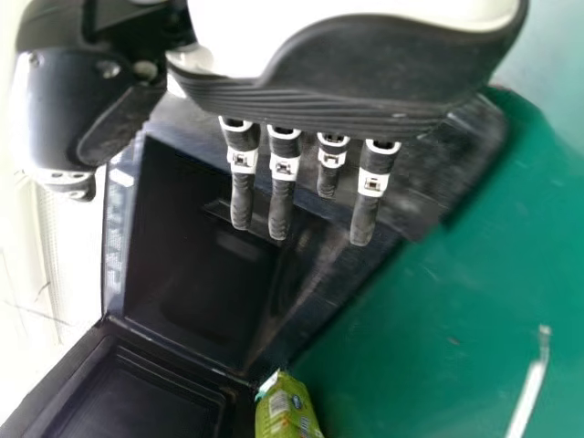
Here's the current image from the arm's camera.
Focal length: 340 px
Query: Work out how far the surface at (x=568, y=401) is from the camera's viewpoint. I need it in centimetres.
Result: 9.7 centimetres
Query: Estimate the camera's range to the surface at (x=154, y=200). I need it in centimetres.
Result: 32.6 centimetres
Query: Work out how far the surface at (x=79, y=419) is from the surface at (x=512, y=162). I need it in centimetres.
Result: 47.9 centimetres
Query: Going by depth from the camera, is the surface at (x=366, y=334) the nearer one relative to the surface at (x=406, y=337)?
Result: no
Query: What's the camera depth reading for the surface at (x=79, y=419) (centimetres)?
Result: 28.4 centimetres
